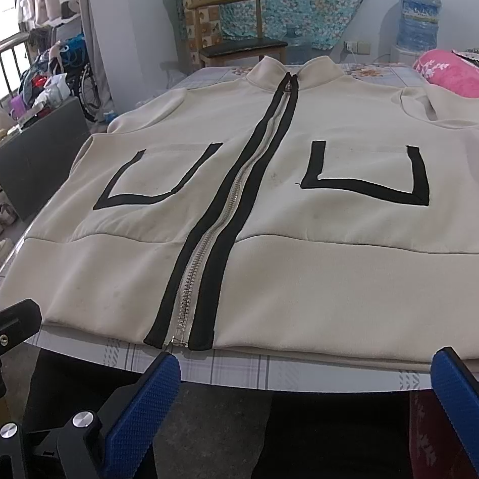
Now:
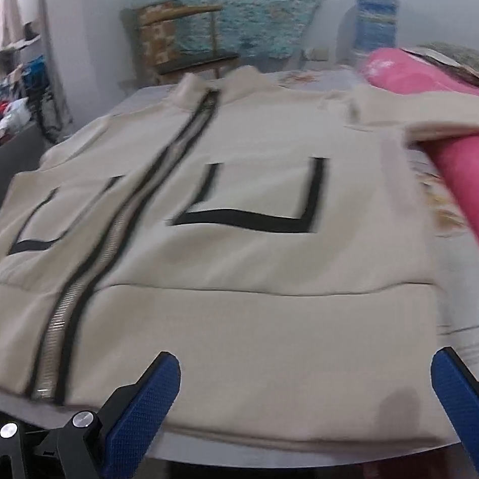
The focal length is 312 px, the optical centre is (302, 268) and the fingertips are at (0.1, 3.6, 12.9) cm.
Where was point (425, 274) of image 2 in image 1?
out of view
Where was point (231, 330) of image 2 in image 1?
[380, 276]
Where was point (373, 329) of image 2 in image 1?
out of view
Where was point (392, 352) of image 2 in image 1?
out of view
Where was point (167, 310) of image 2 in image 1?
[318, 258]
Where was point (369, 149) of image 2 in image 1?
[454, 143]
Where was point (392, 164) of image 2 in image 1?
out of view
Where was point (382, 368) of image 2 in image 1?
out of view
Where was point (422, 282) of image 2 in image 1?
out of view
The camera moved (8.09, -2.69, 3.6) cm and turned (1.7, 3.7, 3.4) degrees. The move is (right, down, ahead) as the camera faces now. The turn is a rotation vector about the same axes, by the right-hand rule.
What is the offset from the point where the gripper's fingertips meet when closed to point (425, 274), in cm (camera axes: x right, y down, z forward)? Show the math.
Same point in image 1: out of view, so can't triangulate
Depth ≈ 17.6 cm
Right of the camera ≈ 7.3 cm
Down from the camera ≈ 0.3 cm
From the fingertips = (right, down, depth) - fingertips = (7.3, 0.3, 17.6) - (0.1, 3.6, 12.9) = (7.2, -3.3, 4.7) cm
Between the fingers? no
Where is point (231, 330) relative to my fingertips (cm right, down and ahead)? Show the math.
Same point in image 1: (380, 276)
Lens distortion: small
With the camera's turn undone = (380, 276) rotated by (-1.7, -3.7, -3.4) degrees = (360, 281)
Parallax in x = 360 - 231 = 129 px
Pixels from centre = 360 - 302 = 58 px
Depth = (focal length · move right - pixels from centre · move ahead) / parallax = (312 · 8.09 - 58 · 3.6) / 129 = (2524.08 - 208.8) / 129 = 2315.28 / 129 = 17.9 cm
Right of the camera ≈ -4.2 cm
Down from the camera ≈ 3.7 cm
From the fingertips = (right, down, depth) - fingertips = (-4.2, 3.7, 17.9) - (0.1, 3.6, 12.9) = (-4.3, 0.1, 5.0) cm
Between the fingers? no
